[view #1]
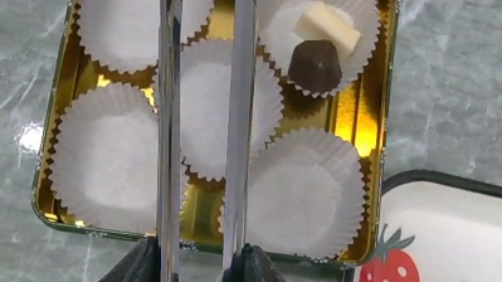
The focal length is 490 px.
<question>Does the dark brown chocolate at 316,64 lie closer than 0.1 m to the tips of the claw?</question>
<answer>no</answer>
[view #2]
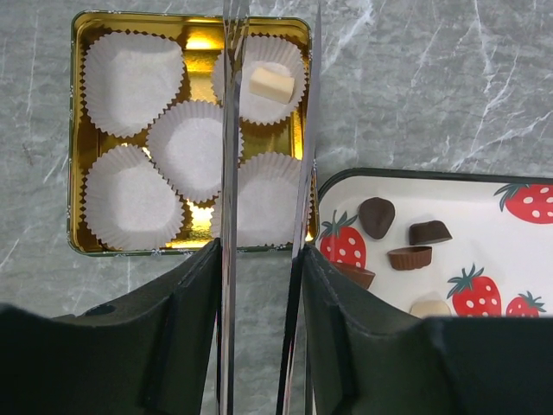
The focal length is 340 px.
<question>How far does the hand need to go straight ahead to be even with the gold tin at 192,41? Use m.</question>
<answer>0.194 m</answer>
